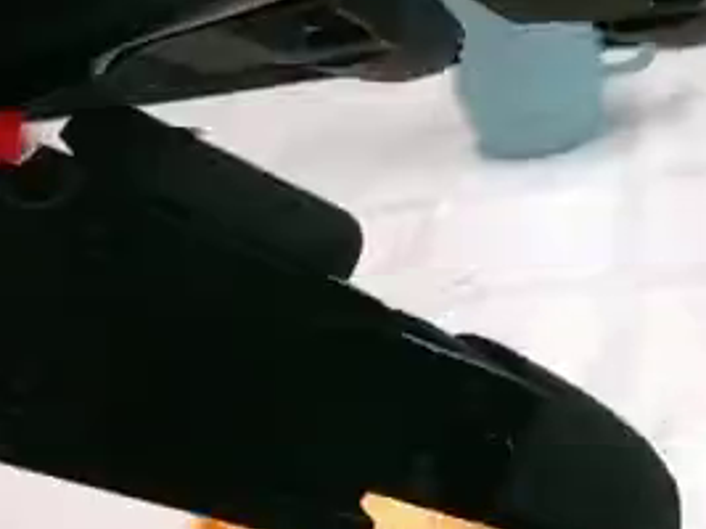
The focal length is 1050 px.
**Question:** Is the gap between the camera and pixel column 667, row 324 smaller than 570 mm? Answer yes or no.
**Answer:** yes

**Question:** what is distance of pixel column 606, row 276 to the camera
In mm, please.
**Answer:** 382

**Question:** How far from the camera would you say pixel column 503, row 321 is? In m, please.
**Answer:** 0.375

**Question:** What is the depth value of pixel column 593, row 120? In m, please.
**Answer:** 0.493

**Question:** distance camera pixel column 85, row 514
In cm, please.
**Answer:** 34.2

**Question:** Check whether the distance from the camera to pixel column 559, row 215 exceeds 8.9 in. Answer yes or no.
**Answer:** yes

